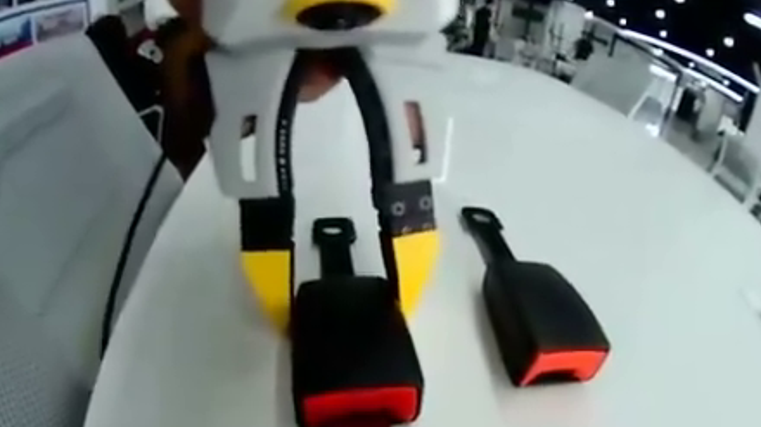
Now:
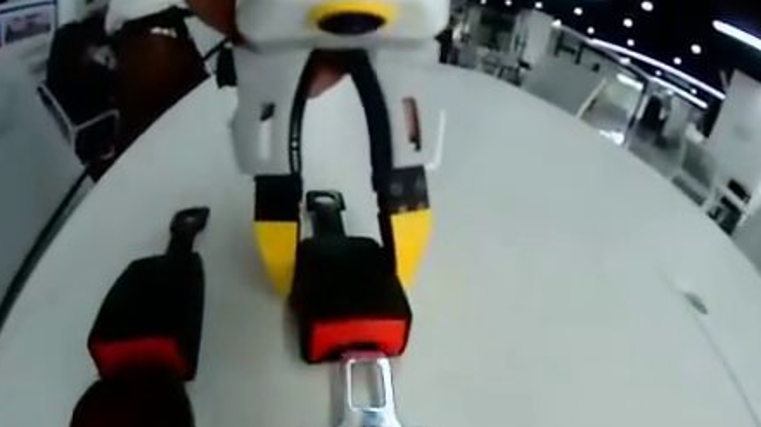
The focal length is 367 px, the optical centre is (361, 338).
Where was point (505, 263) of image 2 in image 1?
[634, 288]
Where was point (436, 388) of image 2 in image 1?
[614, 415]
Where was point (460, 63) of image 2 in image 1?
[497, 56]
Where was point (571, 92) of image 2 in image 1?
[621, 91]
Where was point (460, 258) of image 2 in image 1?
[601, 283]
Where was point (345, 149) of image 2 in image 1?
[457, 156]
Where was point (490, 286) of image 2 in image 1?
[629, 312]
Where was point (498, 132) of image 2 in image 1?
[578, 139]
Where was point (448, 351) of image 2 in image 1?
[616, 379]
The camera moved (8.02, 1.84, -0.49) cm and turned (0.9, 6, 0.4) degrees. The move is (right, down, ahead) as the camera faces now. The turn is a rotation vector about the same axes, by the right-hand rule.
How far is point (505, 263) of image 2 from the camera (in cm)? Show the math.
Match in image 1: (634, 288)
Lens distortion: too large to triangulate
Depth ≈ 25.1 cm
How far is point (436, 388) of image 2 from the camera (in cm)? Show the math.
Match in image 1: (614, 415)
Lens distortion: too large to triangulate
Depth ≈ 17.4 cm
